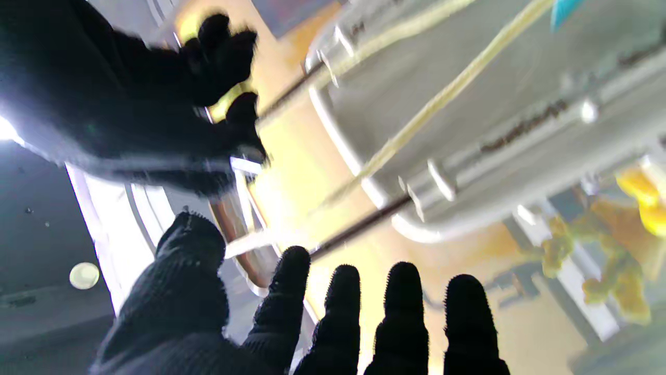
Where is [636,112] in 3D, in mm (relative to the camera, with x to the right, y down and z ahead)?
(175, -50, 155)

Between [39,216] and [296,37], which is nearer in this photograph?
[296,37]

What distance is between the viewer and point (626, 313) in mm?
364

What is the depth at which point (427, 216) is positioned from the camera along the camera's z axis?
19.1 cm

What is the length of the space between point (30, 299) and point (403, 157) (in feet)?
7.09

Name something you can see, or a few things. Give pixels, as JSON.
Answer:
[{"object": "cord", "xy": [442, 94]}, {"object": "suitcase", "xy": [468, 78]}]

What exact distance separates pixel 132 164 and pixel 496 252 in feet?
1.52

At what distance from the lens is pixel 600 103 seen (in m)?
0.16

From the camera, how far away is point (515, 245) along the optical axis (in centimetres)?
41.4

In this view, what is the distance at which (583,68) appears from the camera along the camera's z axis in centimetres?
16.1

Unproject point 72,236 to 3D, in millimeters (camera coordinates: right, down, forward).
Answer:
(-1584, 214, 1776)

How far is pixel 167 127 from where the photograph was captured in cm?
11.2

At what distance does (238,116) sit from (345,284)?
0.11 m

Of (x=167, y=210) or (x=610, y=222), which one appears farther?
(x=167, y=210)

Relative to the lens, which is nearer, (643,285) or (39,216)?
(643,285)

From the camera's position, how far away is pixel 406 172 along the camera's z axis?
19.6cm

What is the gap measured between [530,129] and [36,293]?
2.24 m

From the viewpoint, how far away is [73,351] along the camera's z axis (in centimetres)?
152.8
